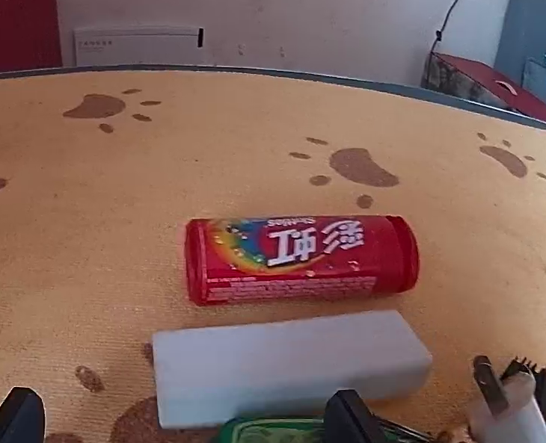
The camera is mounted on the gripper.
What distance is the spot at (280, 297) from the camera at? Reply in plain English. From the lens, the spot at (280, 297) is about 0.166 m away.
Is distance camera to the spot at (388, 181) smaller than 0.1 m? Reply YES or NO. NO
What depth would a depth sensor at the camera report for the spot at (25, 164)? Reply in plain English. In this image, the depth of the spot at (25, 164) is roughly 0.230 m.
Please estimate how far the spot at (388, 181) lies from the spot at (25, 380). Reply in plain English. The real-world distance between the spot at (388, 181) and the spot at (25, 380) is approximately 0.215 m.
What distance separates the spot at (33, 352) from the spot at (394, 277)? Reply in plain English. distance from the spot at (33, 352) to the spot at (394, 277) is roughly 0.139 m
